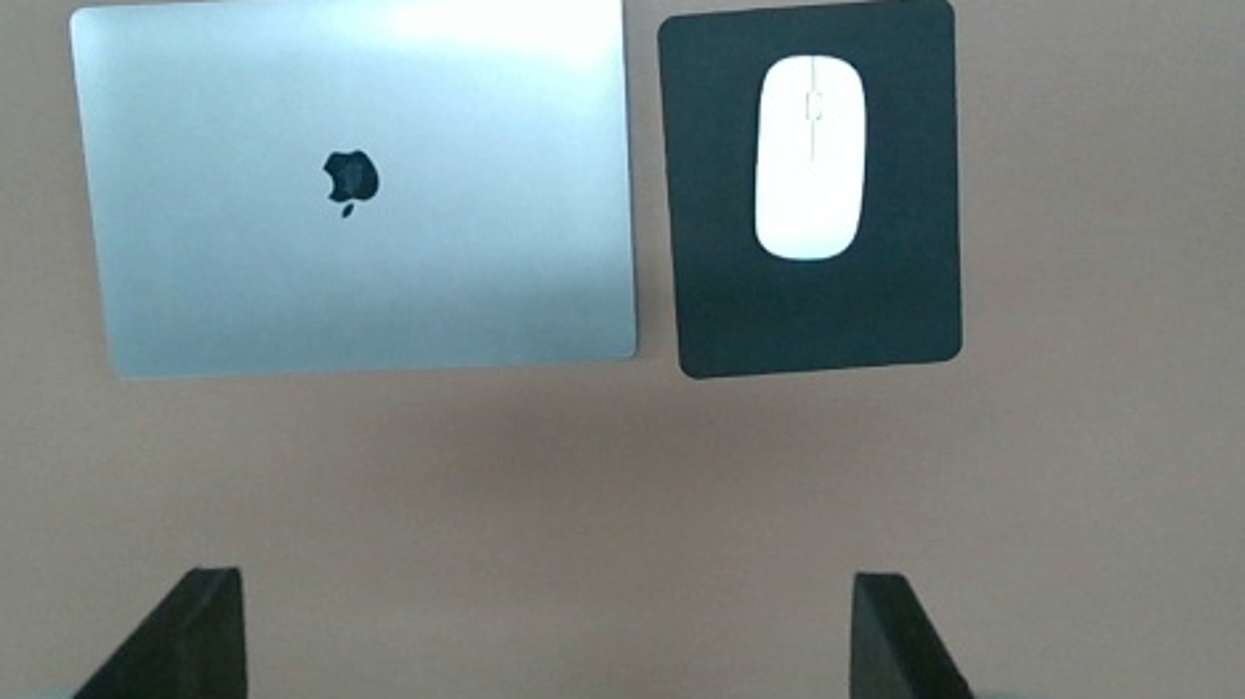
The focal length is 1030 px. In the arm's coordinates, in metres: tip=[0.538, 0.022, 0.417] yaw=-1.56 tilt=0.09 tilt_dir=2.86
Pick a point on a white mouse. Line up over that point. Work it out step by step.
White mouse: at (810, 158)
Where the gripper would land: (615, 190)
Gap right in the picture ~ 0.108 m
Gap up in the picture ~ 0.015 m
Picture right, in the arm's axes = (cos(yaw), sin(yaw)) = (cos(-1.56), sin(-1.56)) = (0.011, -1.000)
Picture up, in the arm's axes = (-sin(yaw), cos(yaw)) = (1.000, 0.011)
Move = gap right * picture right + gap up * picture up = 0.108 * (0.011, -1.000) + 0.015 * (1.000, 0.011) = (0.016, -0.108) m
Goal = tip + move = (0.538, 0.022) + (0.016, -0.108) = (0.554, -0.086) m
Distance to move = sqrt(0.016**2 + (-0.108)**2) = 0.109 m
Lined up before the move (within 0.02 m)? 0.109 >= 0.02, so no
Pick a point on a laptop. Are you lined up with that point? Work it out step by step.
Laptop: at (349, 182)
Where the gripper would land: (615, 190)
Gap right in the picture ~ -0.148 m
Gap up in the picture ~ 0.008 m
Picture right, in the arm's axes = (cos(yaw), sin(yaw)) = (cos(-1.56), sin(-1.56)) = (0.011, -1.000)
Picture up, in the arm's axes = (-sin(yaw), cos(yaw)) = (1.000, 0.011)
Move = gap right * picture right + gap up * picture up = -0.148 * (0.011, -1.000) + 0.008 * (1.000, 0.011) = (0.006, 0.148) m
Goal = tip + move = (0.538, 0.022) + (0.006, 0.148) = (0.544, 0.170) m
Distance to move = sqrt(0.006**2 + 0.148**2) = 0.148 m
Lined up (within 0.02 m)? 0.148 >= 0.02, so no
